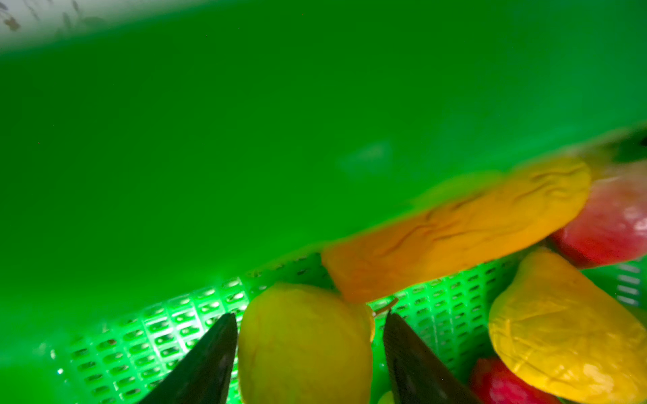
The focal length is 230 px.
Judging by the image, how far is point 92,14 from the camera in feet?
0.284

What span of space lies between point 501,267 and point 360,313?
10.9 centimetres

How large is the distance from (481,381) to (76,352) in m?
0.208

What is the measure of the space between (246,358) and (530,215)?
0.113 m

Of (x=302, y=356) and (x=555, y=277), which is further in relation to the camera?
(x=555, y=277)

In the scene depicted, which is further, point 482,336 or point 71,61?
point 482,336

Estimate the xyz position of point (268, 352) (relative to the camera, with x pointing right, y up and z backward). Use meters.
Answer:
(-0.014, -0.047, -0.073)

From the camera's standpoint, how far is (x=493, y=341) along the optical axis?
0.123m

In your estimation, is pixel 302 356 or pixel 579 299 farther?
pixel 579 299

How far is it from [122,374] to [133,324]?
2.4 cm

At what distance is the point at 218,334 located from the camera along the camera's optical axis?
3.14 inches

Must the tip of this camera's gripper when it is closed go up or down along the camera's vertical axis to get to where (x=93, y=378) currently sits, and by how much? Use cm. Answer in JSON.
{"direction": "down", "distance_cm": 2.9}

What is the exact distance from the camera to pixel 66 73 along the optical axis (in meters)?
0.087

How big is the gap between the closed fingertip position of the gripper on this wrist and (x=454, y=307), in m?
0.098

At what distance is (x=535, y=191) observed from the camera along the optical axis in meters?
0.083

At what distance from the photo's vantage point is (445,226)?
0.259 ft

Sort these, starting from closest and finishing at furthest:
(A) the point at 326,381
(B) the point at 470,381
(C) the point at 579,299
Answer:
(A) the point at 326,381 → (C) the point at 579,299 → (B) the point at 470,381

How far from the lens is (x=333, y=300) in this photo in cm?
8.3

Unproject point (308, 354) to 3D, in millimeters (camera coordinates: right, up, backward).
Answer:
(-1, -46, -70)

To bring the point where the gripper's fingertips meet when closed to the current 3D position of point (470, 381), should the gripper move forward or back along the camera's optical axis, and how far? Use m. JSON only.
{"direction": "forward", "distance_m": 0.042}

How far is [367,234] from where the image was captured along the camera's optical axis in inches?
3.25

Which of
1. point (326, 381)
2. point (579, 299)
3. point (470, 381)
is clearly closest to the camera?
point (326, 381)

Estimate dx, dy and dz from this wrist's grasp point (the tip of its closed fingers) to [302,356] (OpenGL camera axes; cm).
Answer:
(-0.2, 0.4, 2.4)

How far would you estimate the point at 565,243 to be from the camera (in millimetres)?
119

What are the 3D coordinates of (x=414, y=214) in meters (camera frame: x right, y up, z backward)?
(0.036, -0.006, -0.080)

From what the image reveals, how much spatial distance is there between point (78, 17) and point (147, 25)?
24 millimetres

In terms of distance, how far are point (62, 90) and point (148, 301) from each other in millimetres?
89
